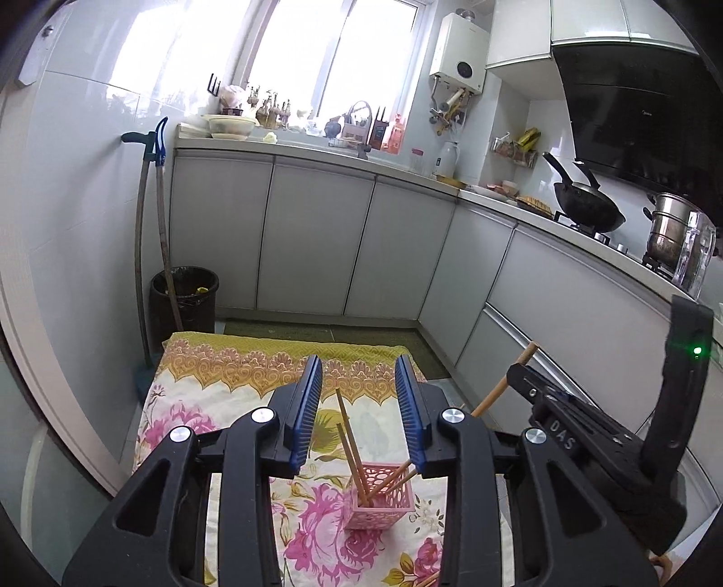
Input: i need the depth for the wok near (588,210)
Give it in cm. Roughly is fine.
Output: 71 cm from the camera.
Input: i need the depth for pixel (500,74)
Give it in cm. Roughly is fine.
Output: 106 cm from the camera.
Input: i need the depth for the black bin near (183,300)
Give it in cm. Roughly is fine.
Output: 73 cm from the camera.
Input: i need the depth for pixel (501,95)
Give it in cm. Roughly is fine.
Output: 118 cm from the camera.
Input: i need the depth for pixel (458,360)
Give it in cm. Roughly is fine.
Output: 111 cm from the camera.
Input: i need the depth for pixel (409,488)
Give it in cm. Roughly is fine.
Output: 29 cm from the camera.
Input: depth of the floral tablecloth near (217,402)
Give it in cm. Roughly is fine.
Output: Its depth is about 44 cm.
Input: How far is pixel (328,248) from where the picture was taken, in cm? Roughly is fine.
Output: That's 113 cm.
